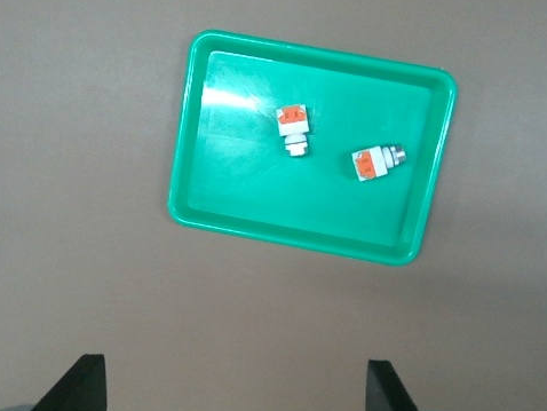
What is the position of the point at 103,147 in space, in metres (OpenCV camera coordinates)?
(-0.234, -0.080, 0.607)

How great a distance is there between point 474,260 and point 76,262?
561 mm

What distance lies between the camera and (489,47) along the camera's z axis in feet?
1.86

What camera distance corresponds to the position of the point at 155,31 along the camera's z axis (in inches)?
22.93

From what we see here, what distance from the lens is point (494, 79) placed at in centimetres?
57.3

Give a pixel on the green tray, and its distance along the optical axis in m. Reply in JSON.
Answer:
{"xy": [227, 179], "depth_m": 0.607}

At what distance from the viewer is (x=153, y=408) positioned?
26.01 inches

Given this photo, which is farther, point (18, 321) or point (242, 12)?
point (18, 321)

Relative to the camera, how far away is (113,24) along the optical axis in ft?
1.91

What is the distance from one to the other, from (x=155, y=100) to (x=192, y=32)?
10.1 centimetres

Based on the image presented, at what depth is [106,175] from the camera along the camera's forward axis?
61.3cm

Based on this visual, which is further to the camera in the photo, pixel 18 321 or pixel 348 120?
pixel 18 321

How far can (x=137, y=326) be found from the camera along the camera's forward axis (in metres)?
0.64

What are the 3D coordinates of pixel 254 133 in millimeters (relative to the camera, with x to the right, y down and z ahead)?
(-26, -96, 596)

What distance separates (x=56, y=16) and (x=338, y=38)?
372mm

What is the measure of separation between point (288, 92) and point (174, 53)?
159 mm

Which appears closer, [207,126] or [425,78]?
[425,78]

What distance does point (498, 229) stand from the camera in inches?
23.59
